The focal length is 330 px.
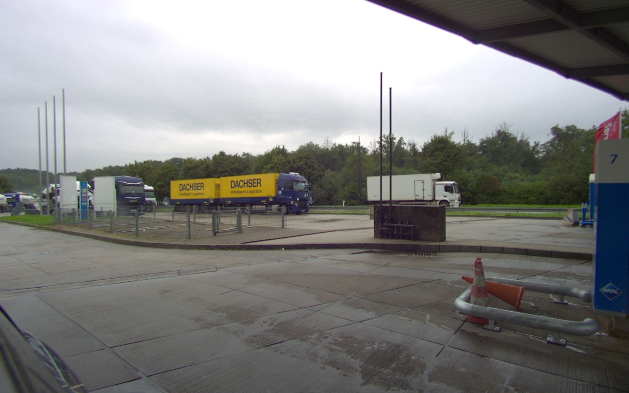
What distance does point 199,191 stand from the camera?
123ft

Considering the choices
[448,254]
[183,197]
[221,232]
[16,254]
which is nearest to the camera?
[448,254]

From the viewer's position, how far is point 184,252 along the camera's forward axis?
9.49 meters

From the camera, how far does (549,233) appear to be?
43.3ft

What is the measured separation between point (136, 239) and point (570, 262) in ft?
42.0

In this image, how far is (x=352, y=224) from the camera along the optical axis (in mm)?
18960

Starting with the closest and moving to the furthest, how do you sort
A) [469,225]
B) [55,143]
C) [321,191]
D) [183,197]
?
1. [469,225]
2. [55,143]
3. [183,197]
4. [321,191]

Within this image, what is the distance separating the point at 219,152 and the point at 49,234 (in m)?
50.9

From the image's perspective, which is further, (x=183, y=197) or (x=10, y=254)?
(x=183, y=197)

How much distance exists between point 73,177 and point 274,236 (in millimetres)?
17711

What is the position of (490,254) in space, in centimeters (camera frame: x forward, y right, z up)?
(815, 452, -144)

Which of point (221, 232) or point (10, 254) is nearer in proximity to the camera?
point (10, 254)

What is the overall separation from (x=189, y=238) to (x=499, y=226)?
1452cm

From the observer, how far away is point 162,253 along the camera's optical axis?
9.45 meters

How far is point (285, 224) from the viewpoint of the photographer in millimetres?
14512

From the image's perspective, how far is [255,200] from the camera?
33.0 meters

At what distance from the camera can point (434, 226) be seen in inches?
378

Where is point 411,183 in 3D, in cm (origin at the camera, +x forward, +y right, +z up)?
(3636, 1129, 126)

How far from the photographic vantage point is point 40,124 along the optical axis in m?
30.1

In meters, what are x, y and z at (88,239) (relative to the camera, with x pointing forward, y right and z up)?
(13.40, -9.05, -1.76)

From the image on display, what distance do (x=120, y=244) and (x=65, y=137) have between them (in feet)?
63.6

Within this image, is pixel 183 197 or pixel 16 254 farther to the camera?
pixel 183 197

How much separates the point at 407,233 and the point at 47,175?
31.7 meters
